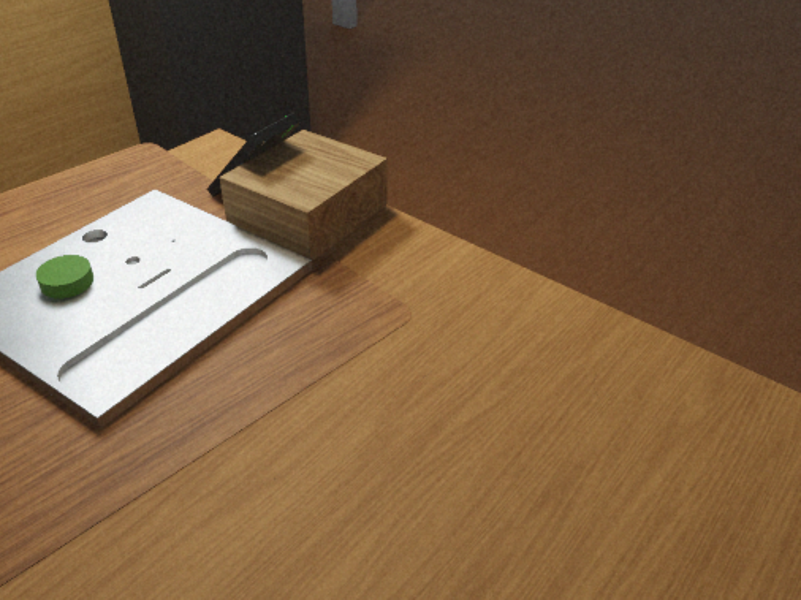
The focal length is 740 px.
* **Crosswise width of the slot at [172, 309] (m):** 0.035 m
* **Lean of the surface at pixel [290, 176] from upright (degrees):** 90°
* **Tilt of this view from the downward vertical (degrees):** 51°
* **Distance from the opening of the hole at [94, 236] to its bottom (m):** 0.009 m
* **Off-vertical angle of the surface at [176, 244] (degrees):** 90°
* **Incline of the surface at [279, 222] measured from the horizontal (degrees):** 90°
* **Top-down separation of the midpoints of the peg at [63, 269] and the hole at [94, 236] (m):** 0.066 m
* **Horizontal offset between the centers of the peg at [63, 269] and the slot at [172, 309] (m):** 0.098 m
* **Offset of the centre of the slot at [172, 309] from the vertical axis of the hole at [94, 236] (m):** 0.135 m
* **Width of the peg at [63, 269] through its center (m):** 0.041 m
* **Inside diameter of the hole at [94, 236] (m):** 0.021 m
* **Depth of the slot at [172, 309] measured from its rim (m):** 0.006 m
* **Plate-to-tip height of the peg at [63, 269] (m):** 0.013 m
